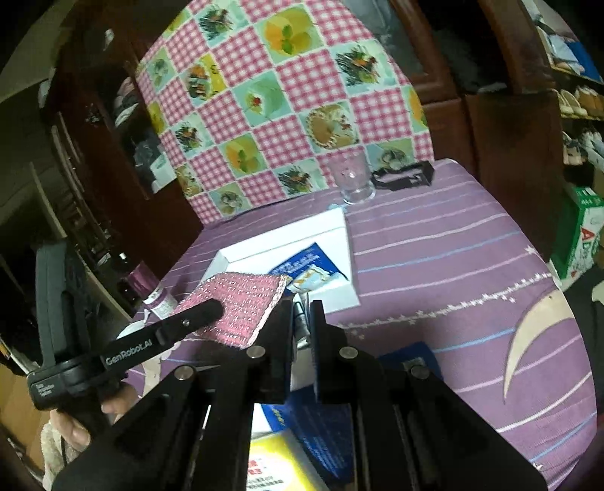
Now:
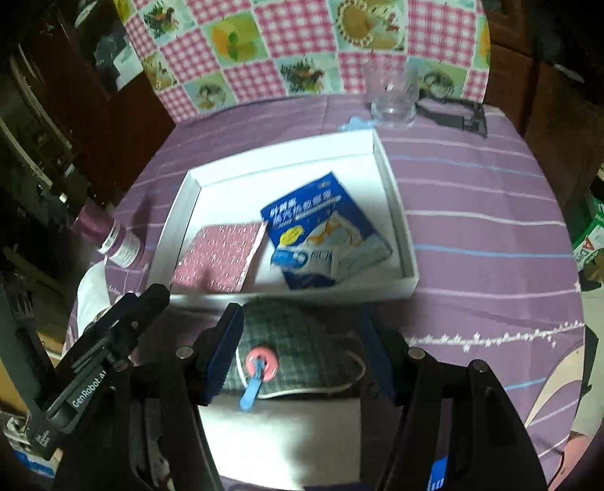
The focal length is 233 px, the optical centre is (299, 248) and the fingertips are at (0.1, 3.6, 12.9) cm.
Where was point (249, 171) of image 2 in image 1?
[259, 251]
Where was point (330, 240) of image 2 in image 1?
[308, 281]
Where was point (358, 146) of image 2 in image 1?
[331, 222]
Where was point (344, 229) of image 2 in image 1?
[318, 273]
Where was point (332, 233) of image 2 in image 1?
[310, 277]
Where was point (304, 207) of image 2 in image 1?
[294, 265]
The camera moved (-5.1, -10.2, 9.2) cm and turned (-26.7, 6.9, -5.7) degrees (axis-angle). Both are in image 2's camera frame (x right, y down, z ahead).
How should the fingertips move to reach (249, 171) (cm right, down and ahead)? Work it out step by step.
In image 1: (259, 251)
Lens distortion: too large to triangulate
Depth by eye ~ 30.9 cm
Right of the camera ~ -6.9 cm
Down from the camera ~ -10.9 cm
Offset = (right, down, depth) - fingertips = (-6.9, -10.9, 30.9) - (0.1, 3.6, 12.9) = (-7.0, -14.5, 18.0) cm
Would closing now pinch that exact spot? no
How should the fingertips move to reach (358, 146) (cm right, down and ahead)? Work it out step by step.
In image 1: (331, 222)
Lens distortion: too large to triangulate
Depth by eye ~ 26.6 cm
Right of the camera ~ 7.4 cm
Down from the camera ~ -12.9 cm
Offset = (right, down, depth) - fingertips = (7.4, -12.9, 26.6) - (0.1, 3.6, 12.9) = (7.3, -16.5, 13.7) cm
Would closing now pinch that exact spot? no
